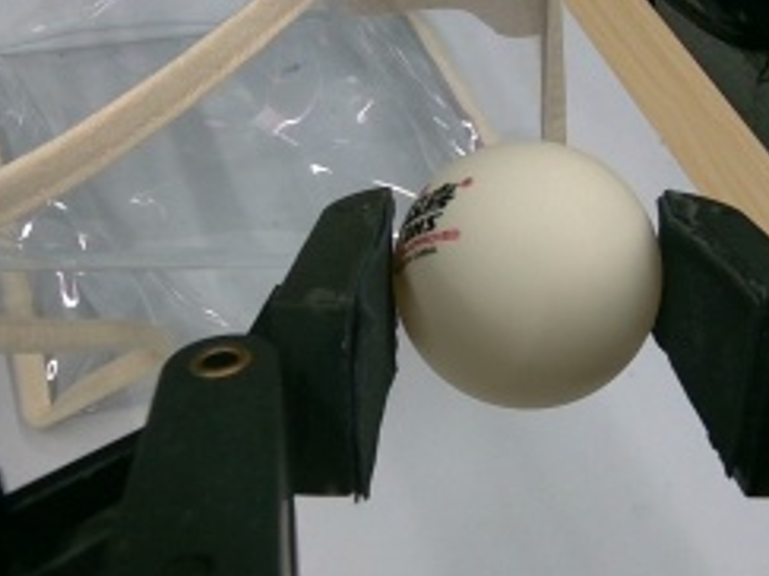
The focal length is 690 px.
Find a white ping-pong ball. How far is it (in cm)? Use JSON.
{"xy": [530, 267], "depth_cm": 8.4}
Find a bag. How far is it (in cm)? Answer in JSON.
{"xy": [36, 181], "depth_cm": 13.1}
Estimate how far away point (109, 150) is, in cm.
14.0
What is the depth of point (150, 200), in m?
0.329
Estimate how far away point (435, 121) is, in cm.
39.9
